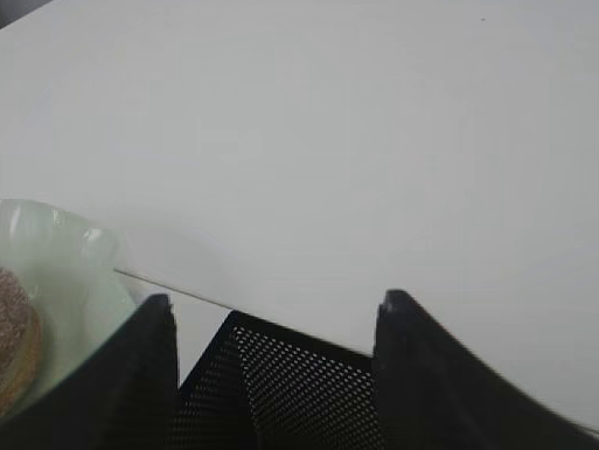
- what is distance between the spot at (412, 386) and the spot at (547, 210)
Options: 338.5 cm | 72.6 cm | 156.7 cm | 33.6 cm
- 33.6 cm
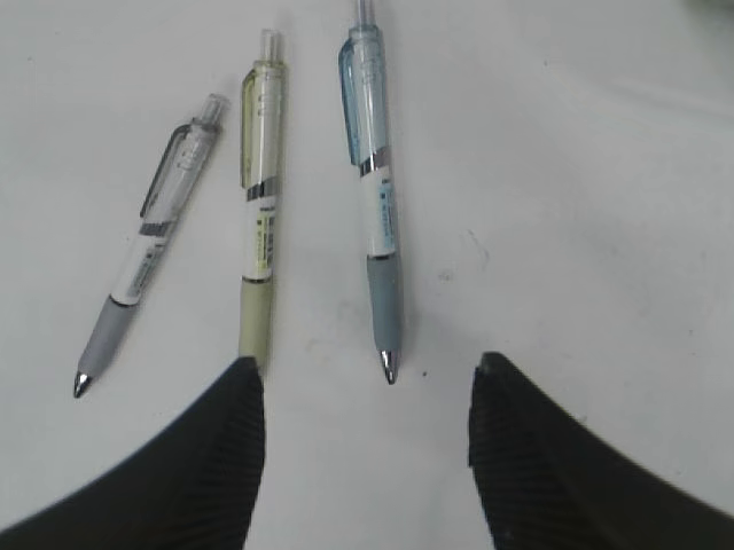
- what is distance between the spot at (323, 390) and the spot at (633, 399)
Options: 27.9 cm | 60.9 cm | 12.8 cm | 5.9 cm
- 12.8 cm
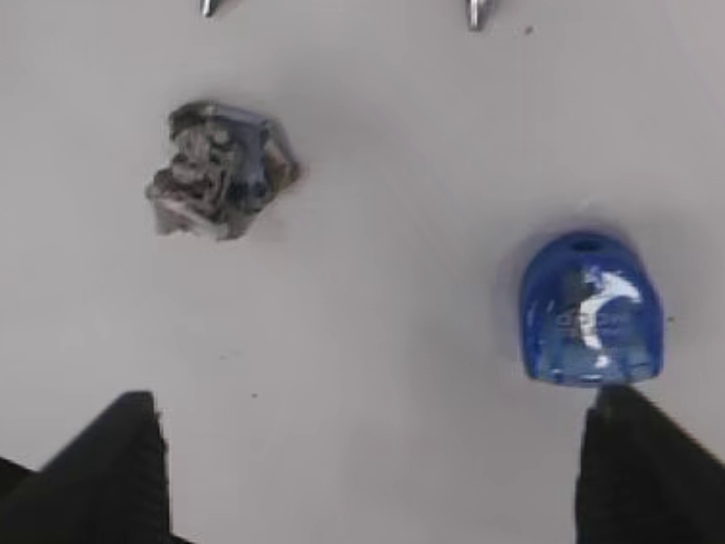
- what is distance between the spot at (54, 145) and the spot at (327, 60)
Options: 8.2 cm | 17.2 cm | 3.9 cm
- 8.2 cm
